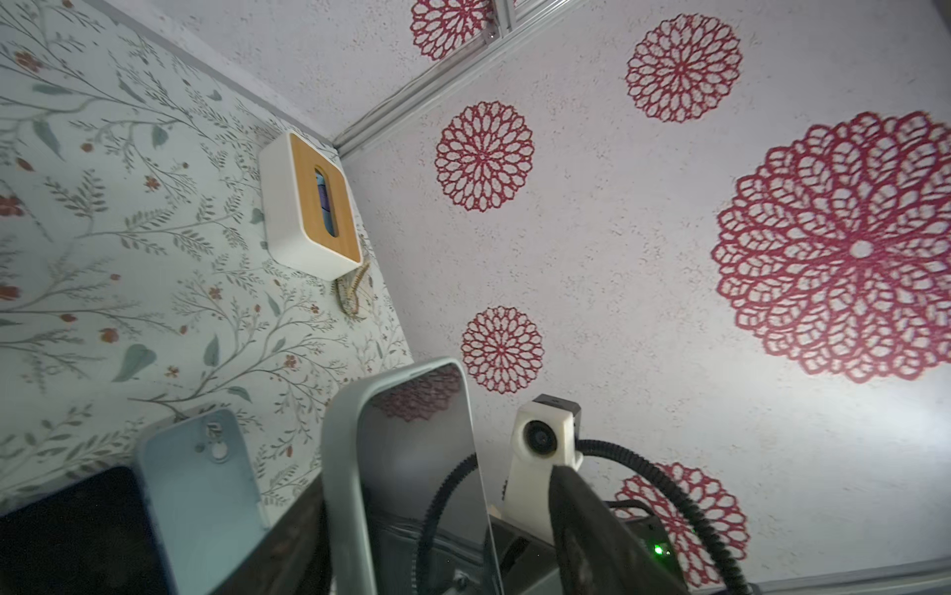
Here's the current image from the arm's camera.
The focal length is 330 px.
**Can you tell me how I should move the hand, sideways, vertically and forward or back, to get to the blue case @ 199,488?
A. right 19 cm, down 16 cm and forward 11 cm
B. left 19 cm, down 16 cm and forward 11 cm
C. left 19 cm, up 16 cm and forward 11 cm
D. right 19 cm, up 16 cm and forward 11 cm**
B.

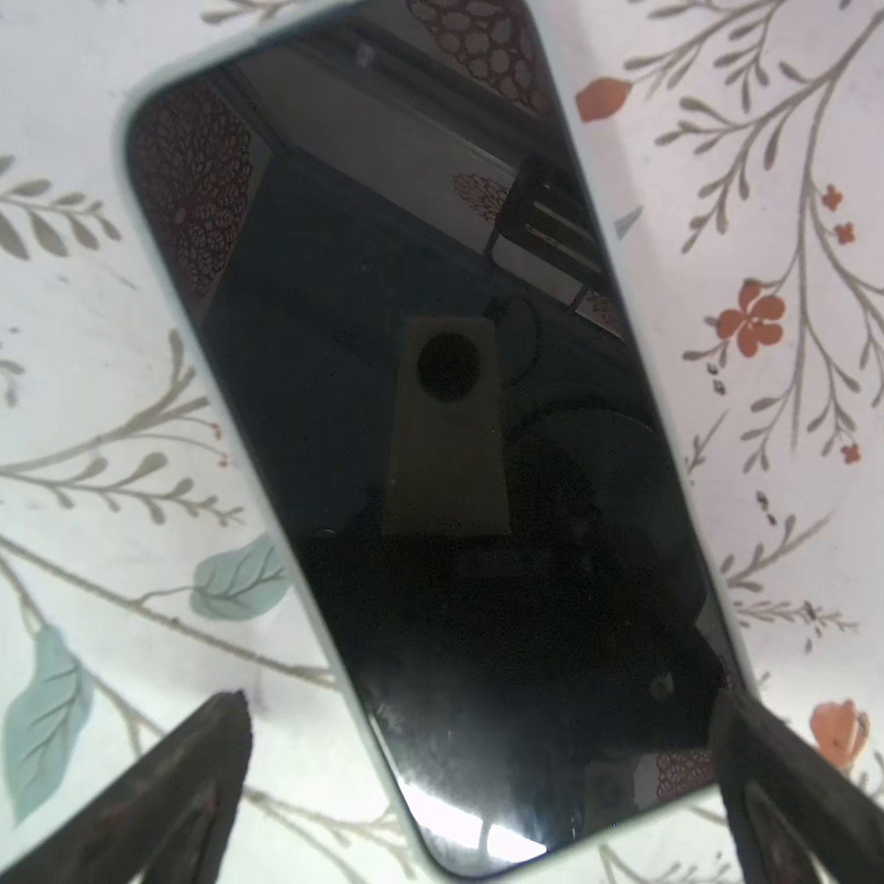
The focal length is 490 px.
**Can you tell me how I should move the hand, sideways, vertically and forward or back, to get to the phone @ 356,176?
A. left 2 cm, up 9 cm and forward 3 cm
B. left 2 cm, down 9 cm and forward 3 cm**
A.

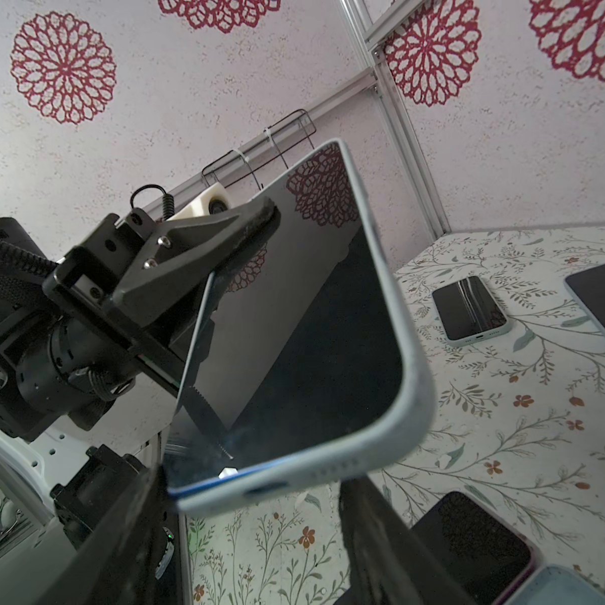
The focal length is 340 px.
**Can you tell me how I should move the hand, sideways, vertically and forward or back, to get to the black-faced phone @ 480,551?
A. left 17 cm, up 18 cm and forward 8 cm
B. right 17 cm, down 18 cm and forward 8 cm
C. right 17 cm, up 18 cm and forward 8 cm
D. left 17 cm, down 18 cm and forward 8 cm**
B.

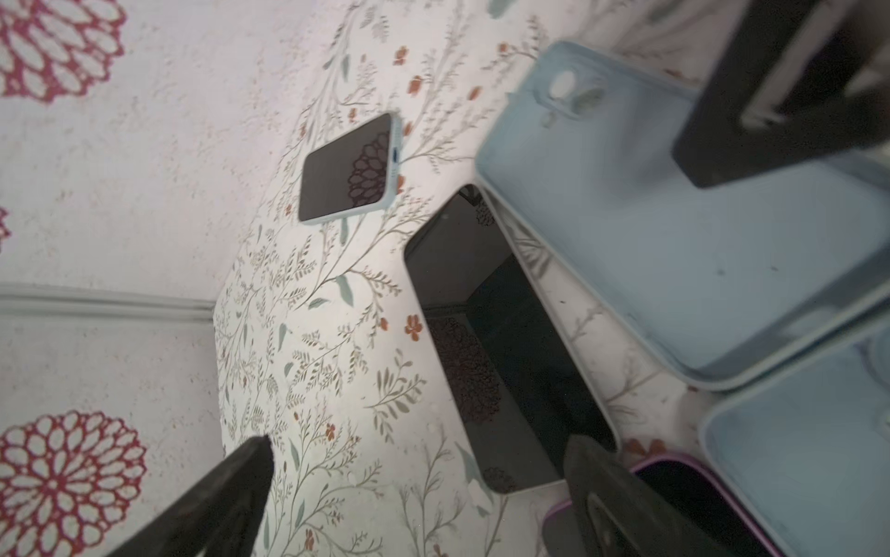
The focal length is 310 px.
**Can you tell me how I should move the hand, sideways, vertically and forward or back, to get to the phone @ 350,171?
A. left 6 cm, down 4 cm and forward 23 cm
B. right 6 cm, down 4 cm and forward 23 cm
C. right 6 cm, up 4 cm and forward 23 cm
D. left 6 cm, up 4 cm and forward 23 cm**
D.

